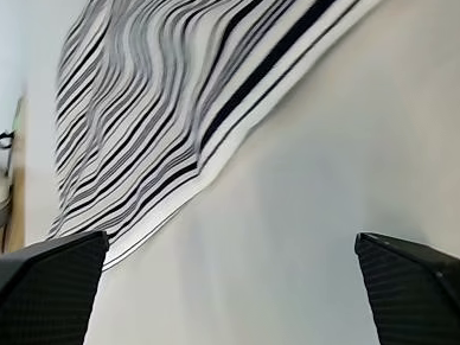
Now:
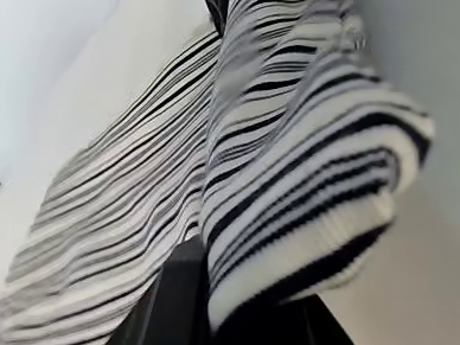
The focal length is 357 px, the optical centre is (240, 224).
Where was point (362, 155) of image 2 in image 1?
moved
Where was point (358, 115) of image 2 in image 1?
moved
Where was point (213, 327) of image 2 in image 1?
moved
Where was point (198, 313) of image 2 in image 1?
on the gripper
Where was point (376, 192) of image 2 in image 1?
moved
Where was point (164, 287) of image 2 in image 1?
on the gripper
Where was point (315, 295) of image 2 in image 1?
on the gripper
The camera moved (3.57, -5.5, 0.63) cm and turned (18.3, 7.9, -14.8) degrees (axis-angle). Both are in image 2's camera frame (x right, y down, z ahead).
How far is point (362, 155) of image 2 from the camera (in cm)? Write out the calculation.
Same point in image 1: it moved, so can't triangulate
Estimated depth: about 6.4 cm
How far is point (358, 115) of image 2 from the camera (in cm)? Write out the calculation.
Same point in image 1: it moved, so can't triangulate
Estimated depth: about 7.0 cm
